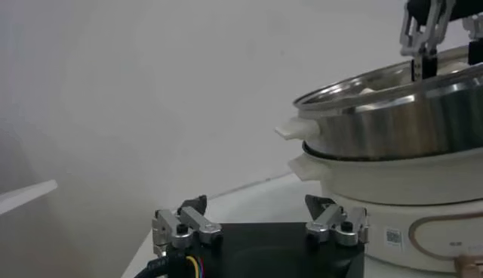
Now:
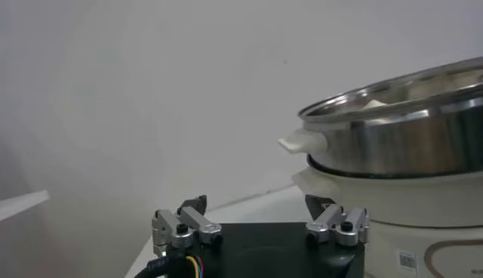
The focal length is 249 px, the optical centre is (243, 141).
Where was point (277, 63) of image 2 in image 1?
[274, 52]
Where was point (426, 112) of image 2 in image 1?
[411, 97]
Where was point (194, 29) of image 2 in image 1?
[191, 20]
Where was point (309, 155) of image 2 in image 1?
[304, 142]
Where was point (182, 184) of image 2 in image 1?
[182, 174]
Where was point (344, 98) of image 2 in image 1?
[338, 87]
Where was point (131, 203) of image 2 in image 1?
[133, 193]
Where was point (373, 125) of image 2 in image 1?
[363, 111]
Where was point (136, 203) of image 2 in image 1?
[138, 193]
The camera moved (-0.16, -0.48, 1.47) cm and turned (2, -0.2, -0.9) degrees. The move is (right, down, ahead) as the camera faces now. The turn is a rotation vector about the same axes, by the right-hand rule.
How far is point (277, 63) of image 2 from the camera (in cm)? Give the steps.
Same point in image 1: (274, 52)
Lens distortion: small
Corrected for the turn = (274, 52) rotated by (-2, 0.2, 0.9) degrees = (276, 62)
Disparity in x = 276 - 277 = -1 px, too small to triangulate
Depth by eye: about 63.8 cm
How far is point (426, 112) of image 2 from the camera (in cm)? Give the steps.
Same point in image 1: (411, 97)
Lens distortion: small
Corrected for the turn = (411, 97) rotated by (-2, 0.2, 0.9) degrees = (412, 108)
Disparity in x = 412 - 426 = -14 px
Pixels from centre = 412 - 243 = 169 px
Depth = (focal length * move right - pixels from centre * move ahead) / disparity = (249 * (-0.16) - 169 * 1.47) / (-14) = (-39.84 - 248.43) / (-14) = -288.27 / (-14) = 20.6 cm
